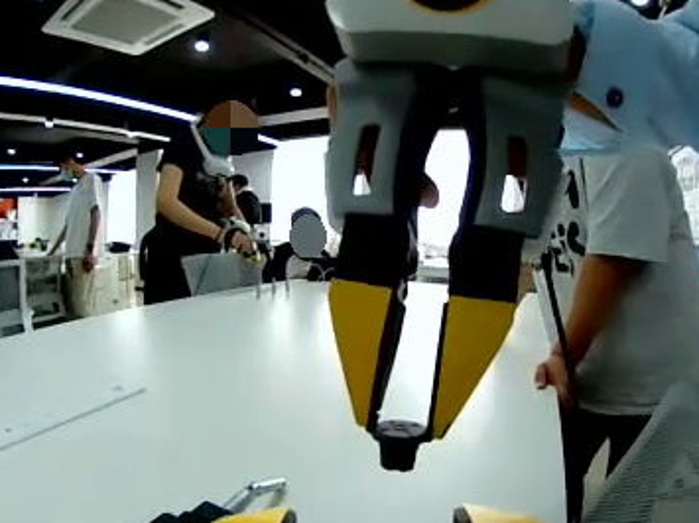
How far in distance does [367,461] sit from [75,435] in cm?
35.2

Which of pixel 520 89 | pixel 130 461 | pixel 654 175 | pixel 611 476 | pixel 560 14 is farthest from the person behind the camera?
pixel 654 175

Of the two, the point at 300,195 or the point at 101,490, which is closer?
the point at 101,490

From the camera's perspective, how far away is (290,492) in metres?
0.327

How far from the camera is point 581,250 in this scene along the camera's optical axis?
64.8 centimetres

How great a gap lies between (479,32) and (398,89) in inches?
1.42

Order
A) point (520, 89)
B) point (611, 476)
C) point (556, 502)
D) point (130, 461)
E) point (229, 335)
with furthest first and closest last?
point (229, 335) → point (130, 461) → point (556, 502) → point (611, 476) → point (520, 89)

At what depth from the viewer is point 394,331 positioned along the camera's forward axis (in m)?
0.130

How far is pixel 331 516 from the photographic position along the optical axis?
0.293 m

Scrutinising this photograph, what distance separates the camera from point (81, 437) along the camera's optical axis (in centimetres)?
38.5

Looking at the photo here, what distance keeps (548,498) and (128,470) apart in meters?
0.409

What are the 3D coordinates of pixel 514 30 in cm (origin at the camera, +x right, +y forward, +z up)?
(4.7, 10.4, 7.2)

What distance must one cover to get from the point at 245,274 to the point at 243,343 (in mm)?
881

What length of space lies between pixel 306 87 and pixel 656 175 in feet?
16.512

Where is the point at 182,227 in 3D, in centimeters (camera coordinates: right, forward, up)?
(-64.7, 151.7, 14.8)

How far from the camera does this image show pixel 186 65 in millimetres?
3923

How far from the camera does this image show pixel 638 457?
0.234 m

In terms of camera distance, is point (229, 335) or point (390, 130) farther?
point (229, 335)

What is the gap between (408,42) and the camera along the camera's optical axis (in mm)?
122

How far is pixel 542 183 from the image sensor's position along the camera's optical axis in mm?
120

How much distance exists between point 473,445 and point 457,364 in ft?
1.188

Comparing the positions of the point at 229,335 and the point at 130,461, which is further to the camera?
the point at 229,335

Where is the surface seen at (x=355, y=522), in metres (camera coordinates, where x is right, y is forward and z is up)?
(0.001, 0.285, -0.207)
